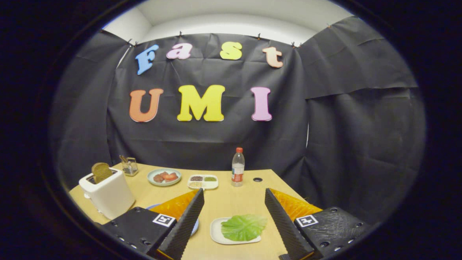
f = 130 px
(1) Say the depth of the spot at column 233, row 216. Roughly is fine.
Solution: 13 inches
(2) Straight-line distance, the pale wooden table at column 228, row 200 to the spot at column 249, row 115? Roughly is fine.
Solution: 28 inches
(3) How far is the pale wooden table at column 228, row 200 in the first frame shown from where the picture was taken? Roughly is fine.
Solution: 19 inches
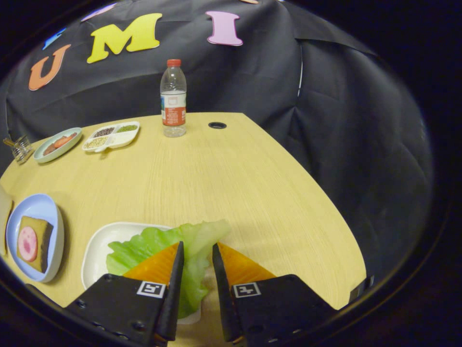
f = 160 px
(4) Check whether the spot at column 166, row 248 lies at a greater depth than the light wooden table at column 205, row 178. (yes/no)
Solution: no
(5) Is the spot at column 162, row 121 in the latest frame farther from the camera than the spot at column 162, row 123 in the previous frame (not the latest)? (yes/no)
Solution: no
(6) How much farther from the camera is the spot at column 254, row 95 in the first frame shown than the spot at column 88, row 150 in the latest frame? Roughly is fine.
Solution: 27 inches
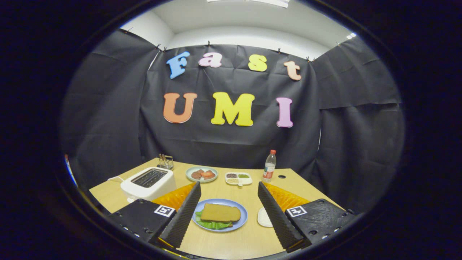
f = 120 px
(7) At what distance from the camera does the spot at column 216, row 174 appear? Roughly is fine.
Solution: 27 inches
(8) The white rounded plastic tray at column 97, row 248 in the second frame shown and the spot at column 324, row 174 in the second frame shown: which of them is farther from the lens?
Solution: the spot at column 324, row 174 in the second frame shown
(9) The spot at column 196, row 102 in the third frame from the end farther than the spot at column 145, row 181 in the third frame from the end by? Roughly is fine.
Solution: 15 inches
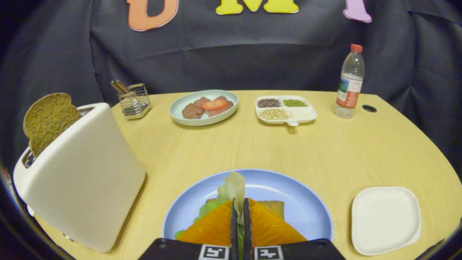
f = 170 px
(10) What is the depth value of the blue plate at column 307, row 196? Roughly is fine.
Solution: 8 inches
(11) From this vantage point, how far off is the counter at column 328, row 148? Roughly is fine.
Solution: 13 inches
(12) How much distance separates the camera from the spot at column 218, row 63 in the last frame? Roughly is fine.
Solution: 27 inches
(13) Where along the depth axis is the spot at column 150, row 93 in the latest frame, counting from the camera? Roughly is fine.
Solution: 31 inches
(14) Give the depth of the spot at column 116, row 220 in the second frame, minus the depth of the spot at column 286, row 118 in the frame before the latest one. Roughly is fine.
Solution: -32 inches
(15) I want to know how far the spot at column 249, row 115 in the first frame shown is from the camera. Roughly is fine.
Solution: 38 inches
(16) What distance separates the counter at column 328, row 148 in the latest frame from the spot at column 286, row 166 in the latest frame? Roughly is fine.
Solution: 4 inches
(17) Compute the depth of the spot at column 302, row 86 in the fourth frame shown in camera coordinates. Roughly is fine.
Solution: 28 inches
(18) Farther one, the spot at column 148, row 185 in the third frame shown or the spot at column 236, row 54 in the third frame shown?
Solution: the spot at column 236, row 54 in the third frame shown
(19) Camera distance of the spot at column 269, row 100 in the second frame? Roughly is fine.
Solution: 28 inches
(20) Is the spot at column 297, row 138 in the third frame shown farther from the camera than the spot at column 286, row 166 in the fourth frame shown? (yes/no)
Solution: yes
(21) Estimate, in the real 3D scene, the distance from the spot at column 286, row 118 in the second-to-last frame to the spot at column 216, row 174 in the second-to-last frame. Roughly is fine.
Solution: 31 inches
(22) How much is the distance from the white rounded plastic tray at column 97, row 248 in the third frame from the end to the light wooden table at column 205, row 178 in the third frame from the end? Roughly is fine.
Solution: 9 inches
